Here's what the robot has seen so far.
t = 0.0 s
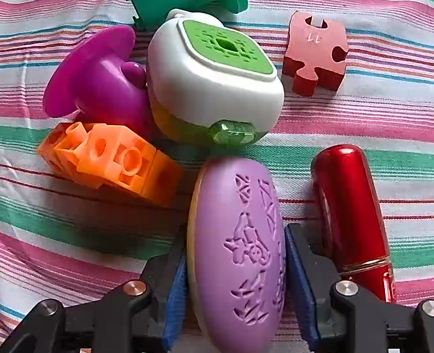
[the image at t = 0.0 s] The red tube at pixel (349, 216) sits ten centimetres from the camera.
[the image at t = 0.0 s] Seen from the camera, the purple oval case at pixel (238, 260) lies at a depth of nine centimetres.
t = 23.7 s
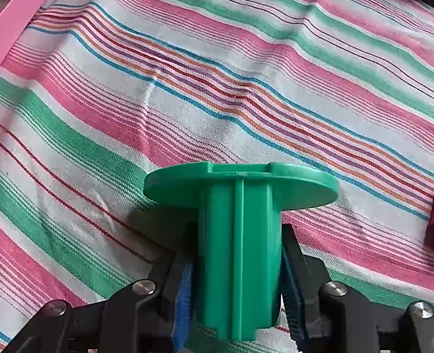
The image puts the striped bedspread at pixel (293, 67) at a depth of seventeen centimetres.
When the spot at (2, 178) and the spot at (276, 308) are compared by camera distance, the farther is the spot at (2, 178).
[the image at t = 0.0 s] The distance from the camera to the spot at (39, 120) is fifteen centimetres.
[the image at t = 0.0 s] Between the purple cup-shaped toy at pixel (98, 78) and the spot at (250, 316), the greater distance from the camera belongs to the purple cup-shaped toy at pixel (98, 78).
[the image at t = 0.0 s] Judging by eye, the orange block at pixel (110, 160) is ten centimetres from the camera.
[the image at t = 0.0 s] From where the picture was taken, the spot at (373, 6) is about fifteen centimetres away.
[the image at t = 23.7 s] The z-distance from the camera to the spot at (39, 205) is twelve centimetres.
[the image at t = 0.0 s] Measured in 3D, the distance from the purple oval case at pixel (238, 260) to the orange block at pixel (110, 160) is five centimetres.
